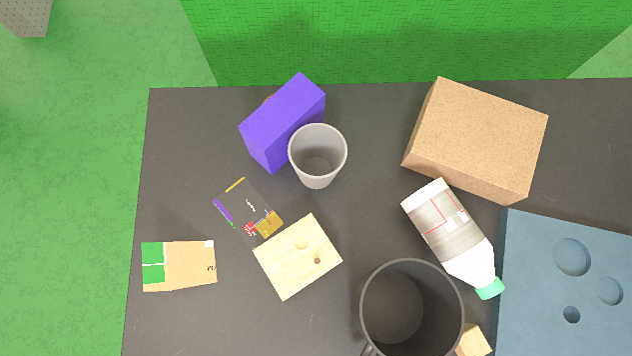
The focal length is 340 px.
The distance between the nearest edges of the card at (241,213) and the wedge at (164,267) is 3.0 cm.
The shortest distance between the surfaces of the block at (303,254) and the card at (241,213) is 0.7 cm.
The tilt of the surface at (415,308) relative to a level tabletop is 0°.
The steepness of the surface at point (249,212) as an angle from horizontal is 0°.
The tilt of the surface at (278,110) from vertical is 90°.
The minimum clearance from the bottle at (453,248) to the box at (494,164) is 1.1 cm.
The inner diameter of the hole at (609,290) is 3.4 cm.
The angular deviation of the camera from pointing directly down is 18°.
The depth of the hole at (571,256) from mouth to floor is 0.8 cm.
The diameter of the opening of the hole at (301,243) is 1.6 cm.
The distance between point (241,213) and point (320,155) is 13.3 cm.
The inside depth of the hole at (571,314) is 1.3 cm.
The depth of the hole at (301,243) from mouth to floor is 0.5 cm.
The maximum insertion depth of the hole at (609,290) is 0.6 cm.
